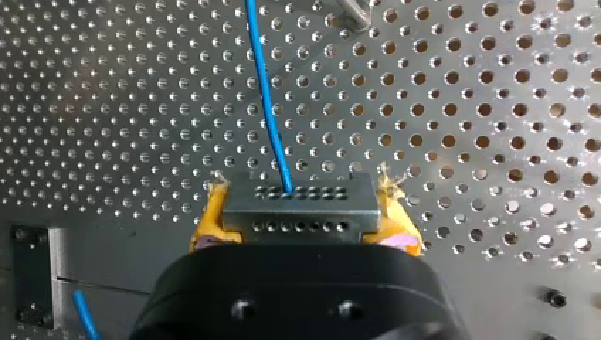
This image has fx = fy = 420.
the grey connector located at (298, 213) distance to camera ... 11.6 cm.
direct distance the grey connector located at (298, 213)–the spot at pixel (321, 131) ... 19.1 cm.
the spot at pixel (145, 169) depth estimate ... 35.9 cm.
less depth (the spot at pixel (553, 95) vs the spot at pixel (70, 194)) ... The spot at pixel (553, 95).
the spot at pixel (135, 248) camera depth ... 37.3 cm.
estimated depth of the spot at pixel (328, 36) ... 29.2 cm.
